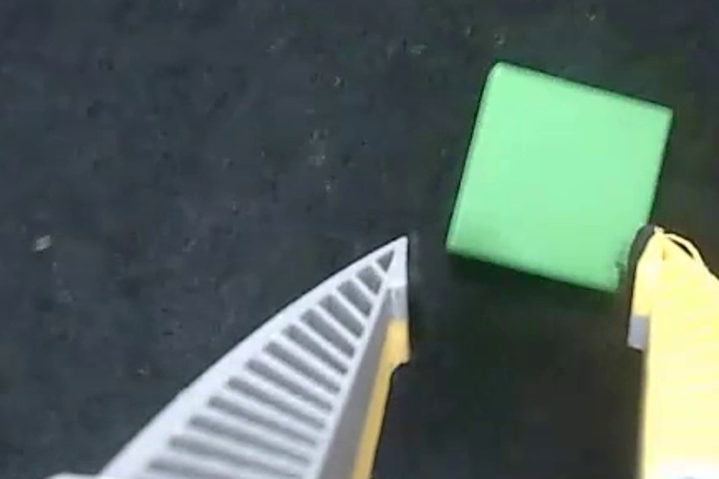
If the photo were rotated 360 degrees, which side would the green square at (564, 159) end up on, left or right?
right
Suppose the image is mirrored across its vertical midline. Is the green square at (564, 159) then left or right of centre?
left
